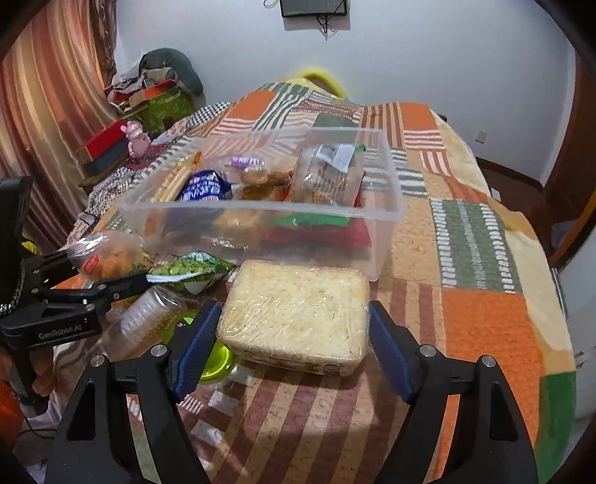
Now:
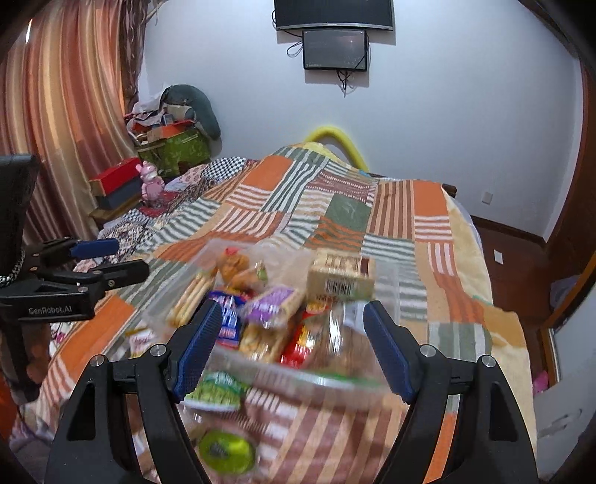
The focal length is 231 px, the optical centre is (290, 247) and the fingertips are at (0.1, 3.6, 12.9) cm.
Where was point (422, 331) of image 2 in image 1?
[424, 205]
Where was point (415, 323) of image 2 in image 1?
[416, 199]
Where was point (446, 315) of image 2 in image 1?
[447, 193]
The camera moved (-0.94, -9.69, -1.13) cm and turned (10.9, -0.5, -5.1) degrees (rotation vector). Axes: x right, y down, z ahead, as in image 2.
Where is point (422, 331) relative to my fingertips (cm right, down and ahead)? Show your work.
In image 1: (424, 205)
Lens distortion: too large to triangulate
Estimated depth ≈ 24.3 cm
Right of the camera ≈ 16.6 cm
Down from the camera ≈ 10.6 cm
Offset = (right, down, depth) − fingertips = (16.6, 10.6, 24.3) − (0.1, 3.6, 12.9) = (16.5, 7.0, 11.4) cm
Between the fingers? no
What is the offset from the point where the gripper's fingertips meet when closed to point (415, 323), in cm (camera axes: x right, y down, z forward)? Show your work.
In image 1: (416, 199)
Lens distortion: too large to triangulate
Estimated depth ≈ 25.5 cm
Right of the camera ≈ 16.1 cm
Down from the camera ≈ 9.9 cm
Offset = (right, down, depth) − fingertips = (16.1, 9.9, 25.5) − (0.1, 3.6, 12.9) = (16.0, 6.3, 12.6) cm
Between the fingers? no
